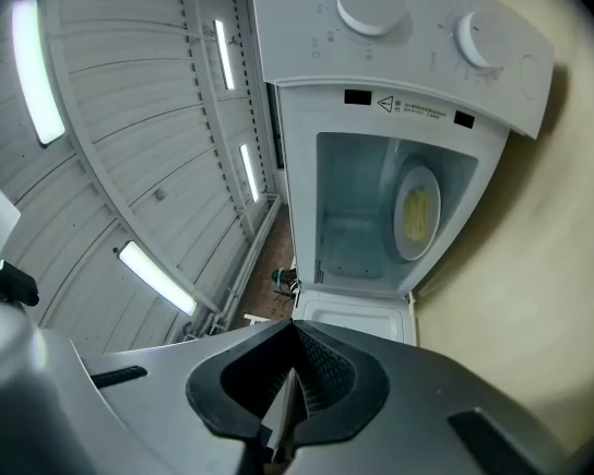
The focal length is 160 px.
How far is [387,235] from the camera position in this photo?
0.389 metres

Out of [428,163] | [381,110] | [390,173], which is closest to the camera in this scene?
[381,110]

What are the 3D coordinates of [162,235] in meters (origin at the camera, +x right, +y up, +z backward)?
(-1.550, 0.020, -1.581)

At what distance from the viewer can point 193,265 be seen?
2085mm

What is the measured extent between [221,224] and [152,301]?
1.590 metres

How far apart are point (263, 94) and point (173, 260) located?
3.705 m

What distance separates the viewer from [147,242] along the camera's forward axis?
1.289m

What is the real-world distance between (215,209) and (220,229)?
0.363 meters

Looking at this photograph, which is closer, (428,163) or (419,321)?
(428,163)

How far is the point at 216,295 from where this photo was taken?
252.3 centimetres

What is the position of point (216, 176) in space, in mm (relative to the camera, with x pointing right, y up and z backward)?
(-1295, 989, -2413)

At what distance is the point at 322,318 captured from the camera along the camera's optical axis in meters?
0.296

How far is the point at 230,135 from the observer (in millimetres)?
2551

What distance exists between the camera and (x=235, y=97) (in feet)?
7.899

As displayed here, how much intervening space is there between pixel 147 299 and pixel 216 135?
7.959 feet

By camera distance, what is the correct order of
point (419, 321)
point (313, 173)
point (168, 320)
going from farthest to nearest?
point (168, 320) → point (419, 321) → point (313, 173)

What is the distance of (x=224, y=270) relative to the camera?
8.951 ft

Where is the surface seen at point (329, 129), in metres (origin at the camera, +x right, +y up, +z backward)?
(0.030, 0.098, -0.133)

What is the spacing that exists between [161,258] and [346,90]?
2030mm

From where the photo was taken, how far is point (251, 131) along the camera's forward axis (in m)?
3.170

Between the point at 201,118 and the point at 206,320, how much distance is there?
9.934 feet

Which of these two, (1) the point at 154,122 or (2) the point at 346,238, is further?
(1) the point at 154,122

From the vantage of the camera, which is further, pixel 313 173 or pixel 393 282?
pixel 393 282
